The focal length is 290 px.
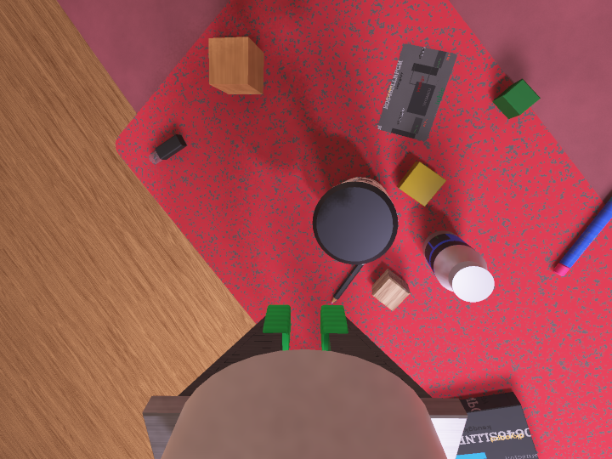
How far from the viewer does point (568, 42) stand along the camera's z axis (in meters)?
0.270

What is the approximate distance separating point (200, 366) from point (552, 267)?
1.428 m

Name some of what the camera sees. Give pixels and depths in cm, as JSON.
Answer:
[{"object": "pen", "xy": [585, 240], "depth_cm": 28.9}, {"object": "bottle", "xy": [458, 266], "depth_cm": 23.6}, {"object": "cube", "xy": [390, 290], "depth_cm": 32.2}, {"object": "can", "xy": [355, 221], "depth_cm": 22.3}, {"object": "block", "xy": [421, 183], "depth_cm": 29.1}, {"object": "card", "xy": [416, 91], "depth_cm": 30.3}]

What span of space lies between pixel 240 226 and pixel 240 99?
6.04 inches

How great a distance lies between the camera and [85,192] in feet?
4.283

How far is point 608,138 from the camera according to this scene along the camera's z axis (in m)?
0.277

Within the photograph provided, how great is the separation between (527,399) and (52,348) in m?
2.064

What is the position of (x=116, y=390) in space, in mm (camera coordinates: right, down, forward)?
(-986, 836, 1516)

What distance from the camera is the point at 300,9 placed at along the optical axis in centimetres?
31.2

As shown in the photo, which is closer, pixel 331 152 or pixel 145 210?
pixel 331 152

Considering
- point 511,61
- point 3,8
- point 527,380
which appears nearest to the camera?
point 511,61

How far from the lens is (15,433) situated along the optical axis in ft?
5.843

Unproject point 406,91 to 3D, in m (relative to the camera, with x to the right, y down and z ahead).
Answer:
(0.105, -0.144, 0.305)

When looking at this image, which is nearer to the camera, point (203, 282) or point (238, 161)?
point (238, 161)

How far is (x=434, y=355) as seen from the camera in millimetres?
357

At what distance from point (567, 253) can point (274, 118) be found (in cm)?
34.4

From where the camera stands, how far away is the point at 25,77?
4.110 ft

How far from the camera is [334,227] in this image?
227mm
